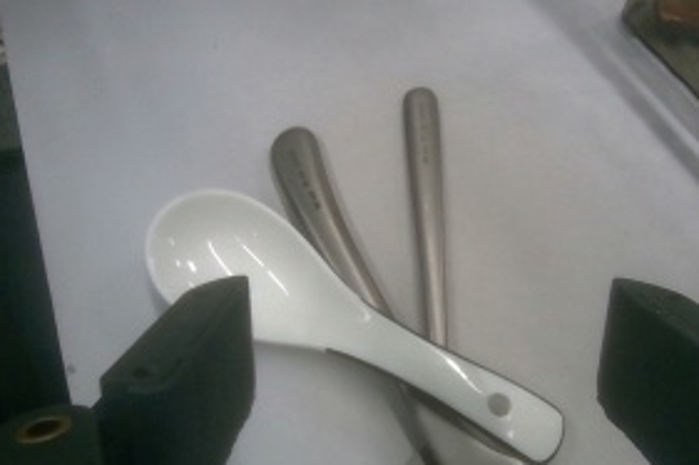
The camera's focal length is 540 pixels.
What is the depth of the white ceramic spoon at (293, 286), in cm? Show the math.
Physical size ~ 12.0 cm
Opposite edges: (153, 225), (518, 385)
Size in pixels = sqrt((518 - 153)**2 + (385 - 225)**2) = 399 px
Depth = focal length * physical size / size in pixels = 540 * 12.0 / 399 = 16.2 cm
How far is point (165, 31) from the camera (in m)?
0.233
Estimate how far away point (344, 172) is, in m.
0.199
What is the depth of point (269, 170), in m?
0.200
